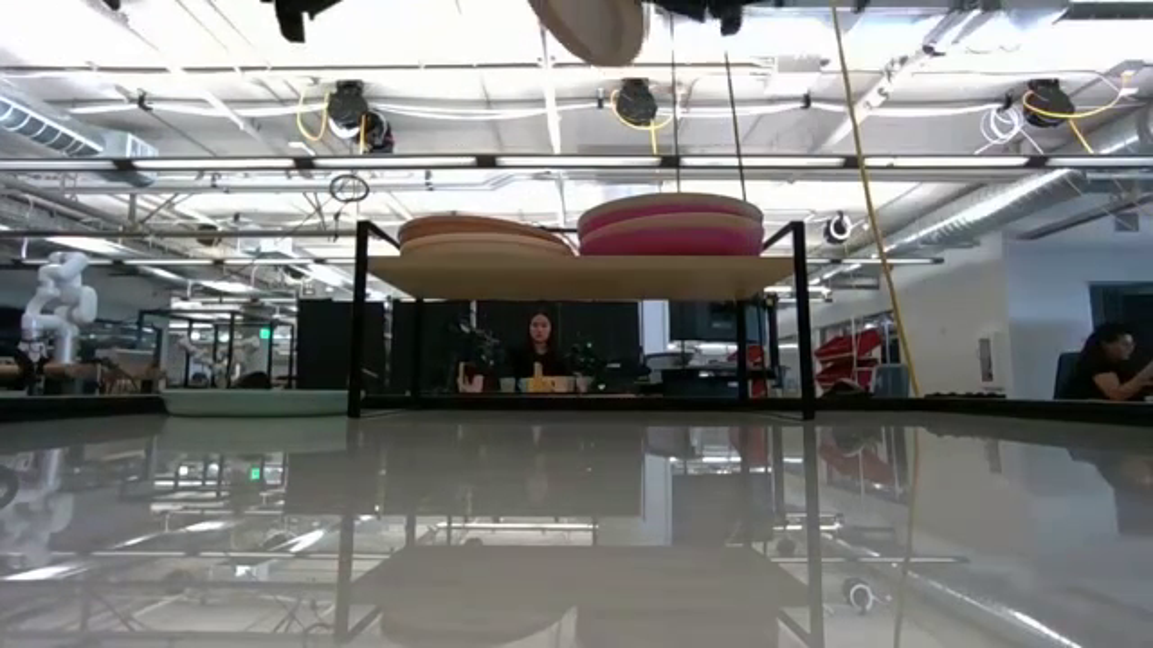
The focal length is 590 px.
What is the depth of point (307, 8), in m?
0.523
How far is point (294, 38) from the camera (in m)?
0.551
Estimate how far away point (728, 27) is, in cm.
59.1
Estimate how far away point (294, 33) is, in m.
0.542
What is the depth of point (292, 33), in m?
0.542
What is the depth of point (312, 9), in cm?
51.3
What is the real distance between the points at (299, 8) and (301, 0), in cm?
1.2
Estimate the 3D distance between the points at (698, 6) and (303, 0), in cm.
35.6
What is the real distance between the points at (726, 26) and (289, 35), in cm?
41.9
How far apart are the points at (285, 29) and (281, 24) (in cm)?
0.6
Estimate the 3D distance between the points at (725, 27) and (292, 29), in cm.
41.3
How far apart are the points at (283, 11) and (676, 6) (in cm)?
35.9
